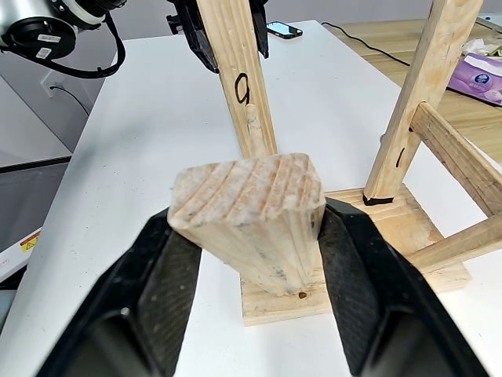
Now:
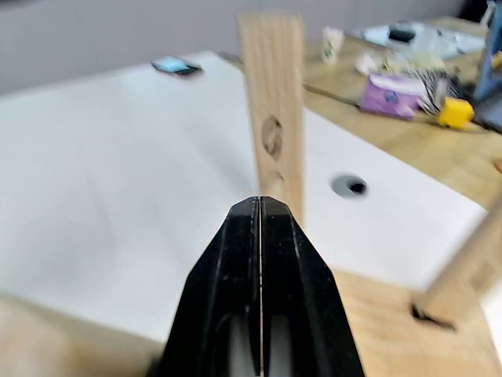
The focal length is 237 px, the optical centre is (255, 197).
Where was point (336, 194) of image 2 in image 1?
hidden
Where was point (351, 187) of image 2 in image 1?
hidden
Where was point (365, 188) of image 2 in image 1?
hidden
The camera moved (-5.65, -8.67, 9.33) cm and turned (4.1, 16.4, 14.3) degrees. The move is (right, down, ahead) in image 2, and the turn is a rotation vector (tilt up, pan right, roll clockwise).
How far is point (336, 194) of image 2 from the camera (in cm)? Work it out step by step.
In image 1: hidden, so can't triangulate
Depth by eye ≈ 38.3 cm
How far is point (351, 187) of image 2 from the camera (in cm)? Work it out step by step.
In image 1: hidden, so can't triangulate
Depth by eye ≈ 39.6 cm
